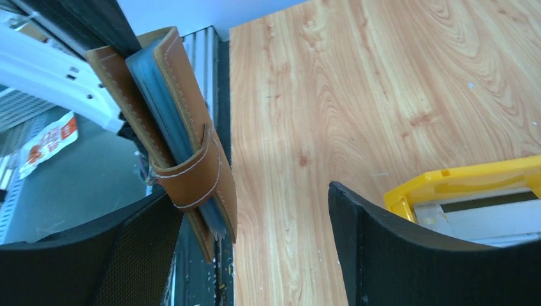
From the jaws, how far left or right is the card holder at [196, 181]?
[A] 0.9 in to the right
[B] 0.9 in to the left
[B]
